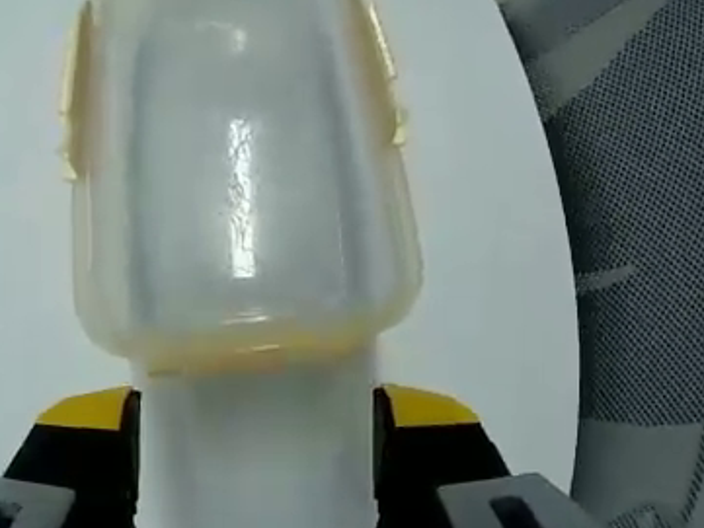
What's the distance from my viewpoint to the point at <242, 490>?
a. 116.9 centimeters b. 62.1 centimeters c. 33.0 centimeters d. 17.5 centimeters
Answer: d
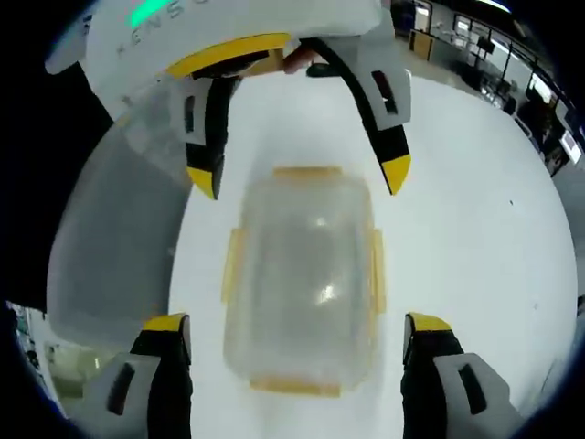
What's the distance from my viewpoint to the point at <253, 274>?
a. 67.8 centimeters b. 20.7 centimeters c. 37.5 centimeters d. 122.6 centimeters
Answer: b
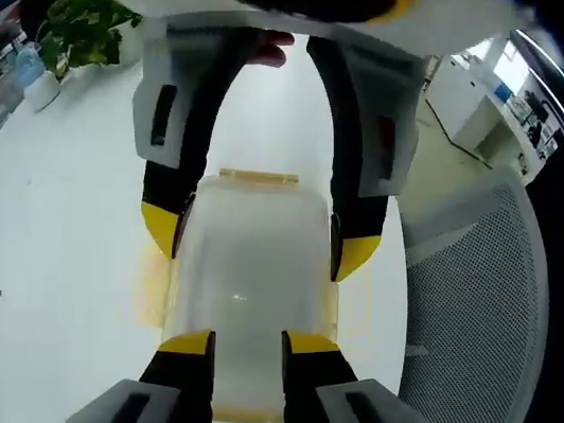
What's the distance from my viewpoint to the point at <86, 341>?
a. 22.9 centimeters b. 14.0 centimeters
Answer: b
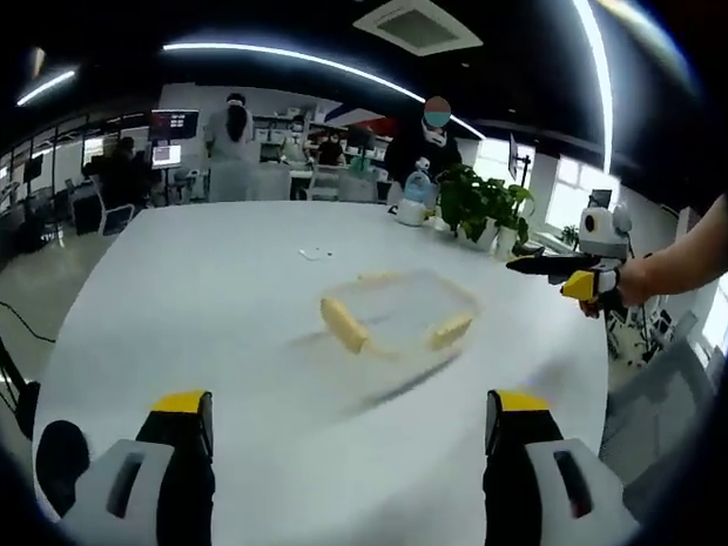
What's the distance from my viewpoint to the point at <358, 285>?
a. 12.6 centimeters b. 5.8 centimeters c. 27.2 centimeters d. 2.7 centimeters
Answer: c
